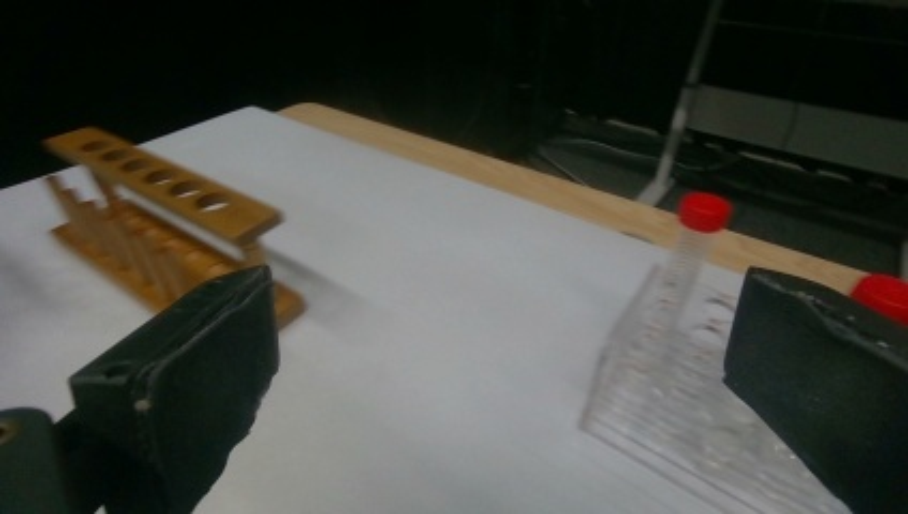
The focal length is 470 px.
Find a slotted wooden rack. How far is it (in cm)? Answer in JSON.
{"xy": [153, 258], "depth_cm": 30.3}
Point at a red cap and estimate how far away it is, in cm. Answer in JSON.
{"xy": [705, 210], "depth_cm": 21.4}
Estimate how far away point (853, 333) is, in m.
0.066
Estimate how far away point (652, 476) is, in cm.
24.3
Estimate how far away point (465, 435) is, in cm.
26.2
